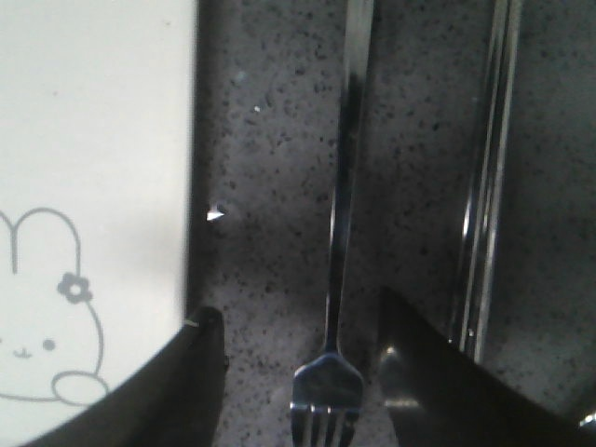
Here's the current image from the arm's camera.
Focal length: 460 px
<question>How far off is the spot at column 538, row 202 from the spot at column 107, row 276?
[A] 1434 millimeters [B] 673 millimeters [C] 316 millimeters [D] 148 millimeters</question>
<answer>[D]</answer>
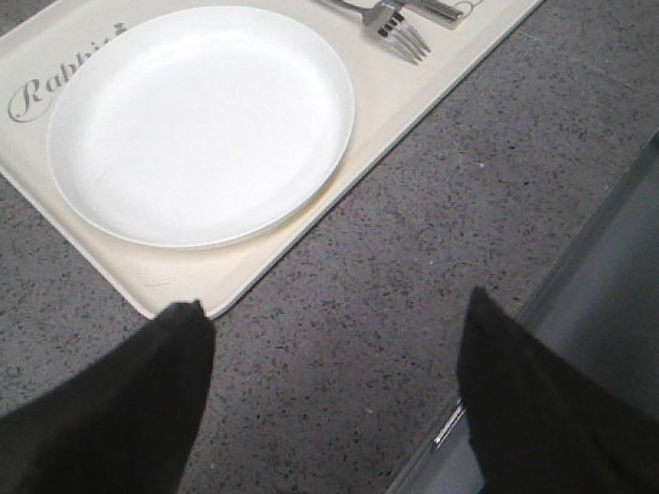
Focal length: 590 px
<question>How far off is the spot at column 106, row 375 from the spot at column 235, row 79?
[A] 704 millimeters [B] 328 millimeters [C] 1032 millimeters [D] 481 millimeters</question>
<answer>[B]</answer>
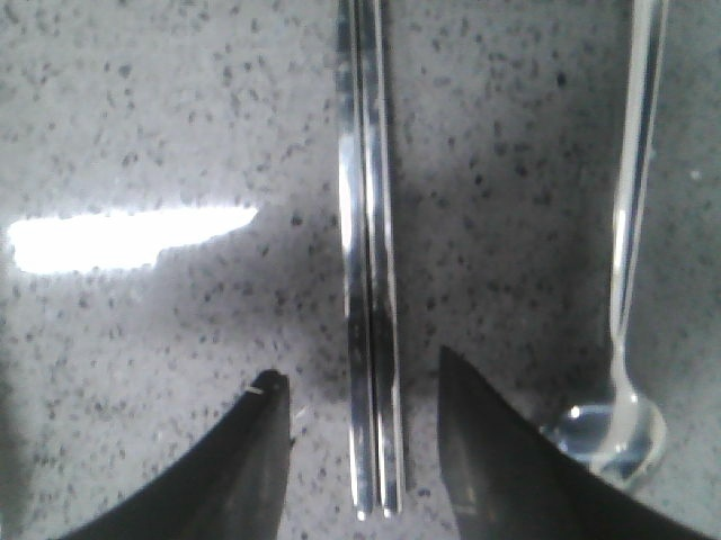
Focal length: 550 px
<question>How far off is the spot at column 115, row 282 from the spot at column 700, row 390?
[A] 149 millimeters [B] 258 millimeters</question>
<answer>[A]</answer>
